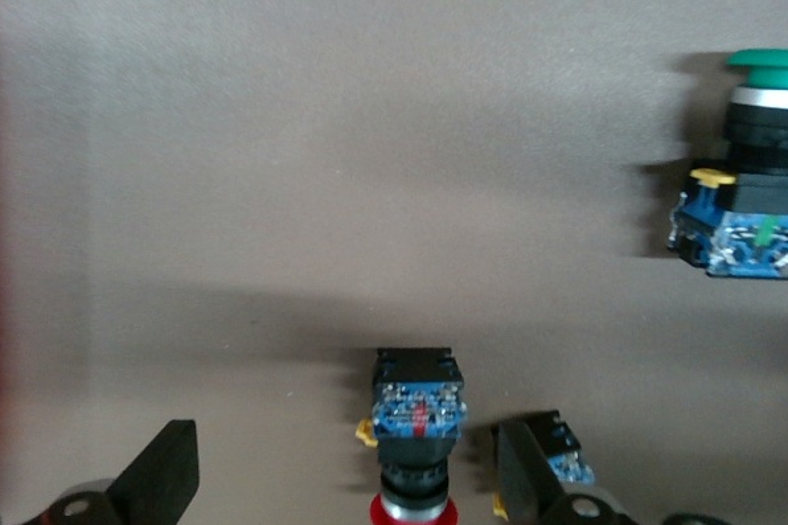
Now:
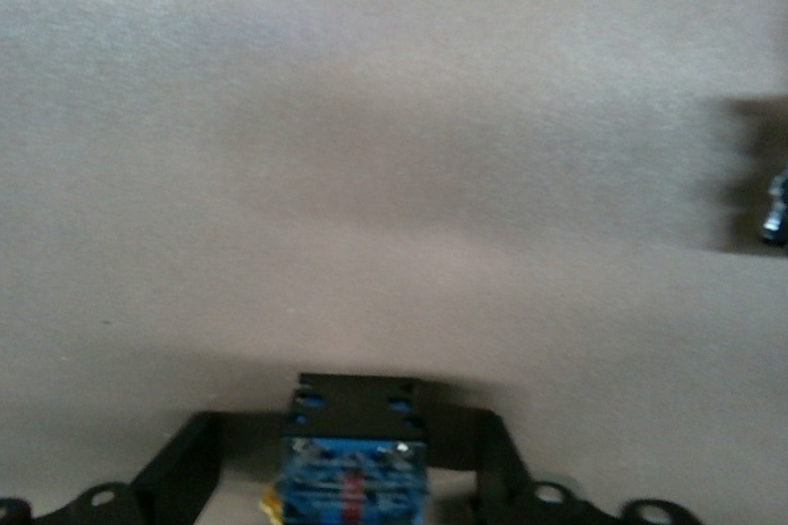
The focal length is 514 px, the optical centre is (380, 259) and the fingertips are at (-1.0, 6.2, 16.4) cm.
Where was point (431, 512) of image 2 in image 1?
[465, 438]
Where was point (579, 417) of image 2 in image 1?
[560, 368]
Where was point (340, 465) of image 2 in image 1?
[412, 399]
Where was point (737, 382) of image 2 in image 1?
[661, 340]
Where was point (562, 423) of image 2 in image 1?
[549, 373]
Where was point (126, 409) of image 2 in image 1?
[266, 376]
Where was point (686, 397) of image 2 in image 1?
[629, 352]
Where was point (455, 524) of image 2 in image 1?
[481, 448]
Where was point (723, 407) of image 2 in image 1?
[655, 357]
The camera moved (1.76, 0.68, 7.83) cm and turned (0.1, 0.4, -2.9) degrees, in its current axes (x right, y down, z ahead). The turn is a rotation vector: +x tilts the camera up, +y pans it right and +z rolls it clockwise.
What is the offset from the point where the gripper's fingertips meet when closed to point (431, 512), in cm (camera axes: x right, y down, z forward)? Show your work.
Same point in image 1: (465, 438)
Lens distortion: small
Corrected for the turn = (465, 438) rotated by (-0.1, -0.4, 2.9) degrees = (452, 443)
Disparity in y = 443 - 512 = -69 px
Pixels from centre = 443 - 259 = 184 px
Depth = (focal length × move down - pixels from centre × move ahead) / disparity = (514 × 0.68 - 184 × 7.83) / (-69) = (349.52 - 1440.72) / (-69) = -1091.2 / (-69) = 15.8 cm
Right of the camera = (x - centre x) × depth / focal length = (431 - 380) × 15.8 / 514 = 1.6 cm
Down from the camera = (y - centre y) × depth / focal length = (512 - 259) × 15.8 / 514 = 7.8 cm
Offset = (right, down, depth) - fingertips = (1.6, 7.8, 15.8) - (-1.0, 6.2, 16.4) = (2.6, 1.6, -0.6) cm
Between the fingers? maybe
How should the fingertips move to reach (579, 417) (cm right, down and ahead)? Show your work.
Same point in image 1: (560, 368)
Lens distortion: small
Corrected for the turn = (560, 368) rotated by (-0.1, -0.4, 2.9) degrees = (550, 378)
Disparity in y = 378 - 417 = -39 px
Pixels from centre = 378 - 259 = 119 px
Depth = (focal length × move down - pixels from centre × move ahead) / disparity = (514 × 0.68 - 119 × 7.83) / (-39) = (349.52 - 931.77) / (-39) = -582.25 / (-39) = 14.9 cm
Right of the camera = (x - centre x) × depth / focal length = (579 - 380) × 14.9 / 514 = 5.8 cm
Down from the camera = (y - centre y) × depth / focal length = (417 - 259) × 14.9 / 514 = 4.6 cm
Offset = (right, down, depth) - fingertips = (5.8, 4.6, 14.9) - (-1.0, 6.2, 16.4) = (6.8, -1.6, -1.5) cm
Between the fingers? no
